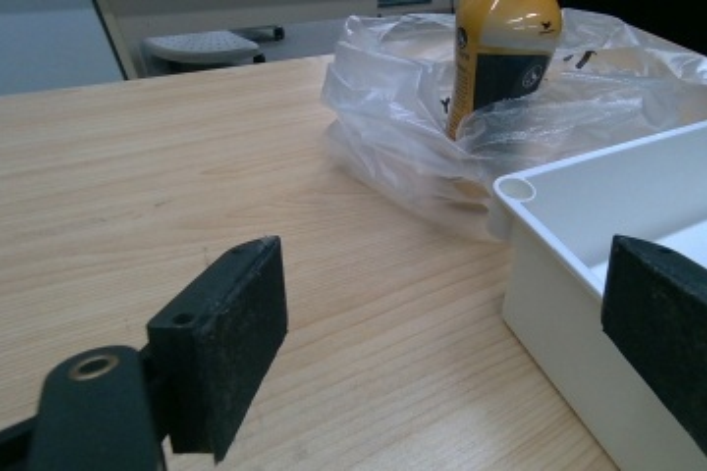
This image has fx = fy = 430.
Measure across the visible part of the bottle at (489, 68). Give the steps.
Actual size ≈ 4.8 cm
Edges: (456, 65), (542, 73)
Size in pixels = √((542 - 456)² + (73 - 65)²) = 86 px
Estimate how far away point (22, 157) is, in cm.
31.6
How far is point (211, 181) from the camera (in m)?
0.308
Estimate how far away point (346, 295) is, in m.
0.243
